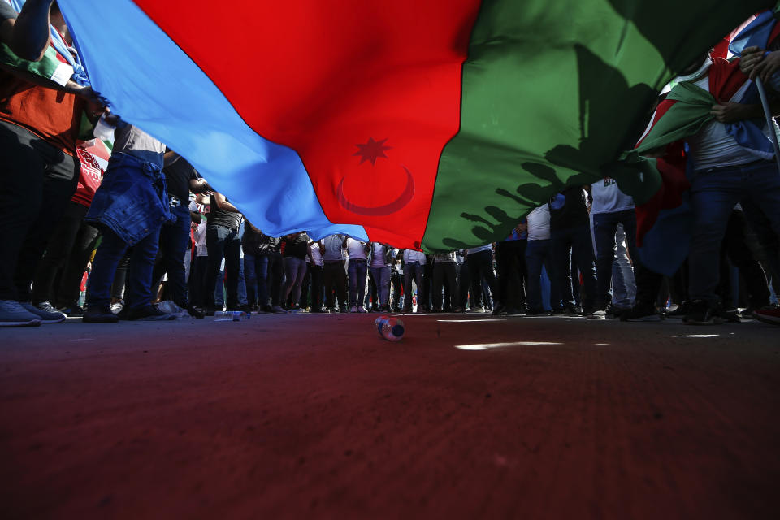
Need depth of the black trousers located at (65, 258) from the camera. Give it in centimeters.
314 cm
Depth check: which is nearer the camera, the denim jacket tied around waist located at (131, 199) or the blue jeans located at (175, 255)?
The denim jacket tied around waist
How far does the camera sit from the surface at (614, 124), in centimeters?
195 cm
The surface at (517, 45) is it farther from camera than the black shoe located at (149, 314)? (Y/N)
N
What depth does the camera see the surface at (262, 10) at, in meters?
1.73 m
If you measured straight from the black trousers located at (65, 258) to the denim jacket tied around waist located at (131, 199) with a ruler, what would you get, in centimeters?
119 cm
